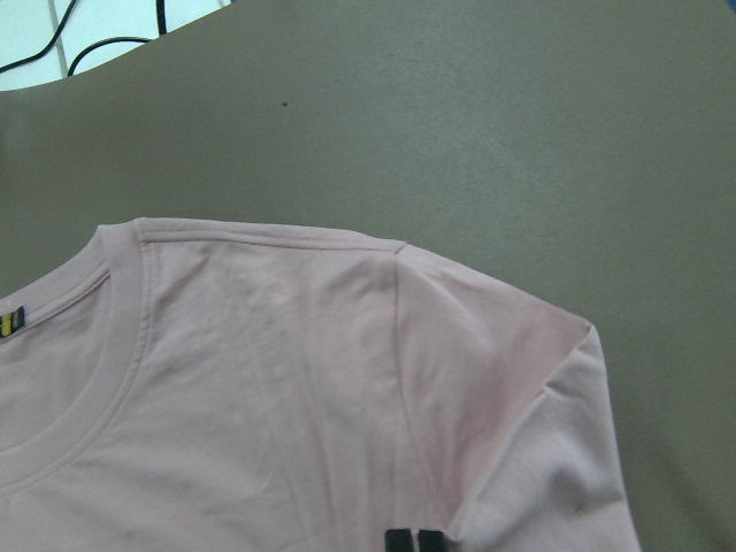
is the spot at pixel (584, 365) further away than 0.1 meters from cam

yes

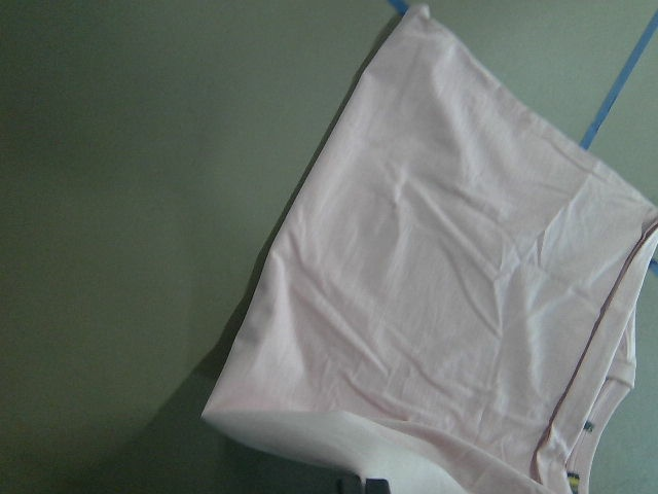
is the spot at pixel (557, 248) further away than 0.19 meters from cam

yes

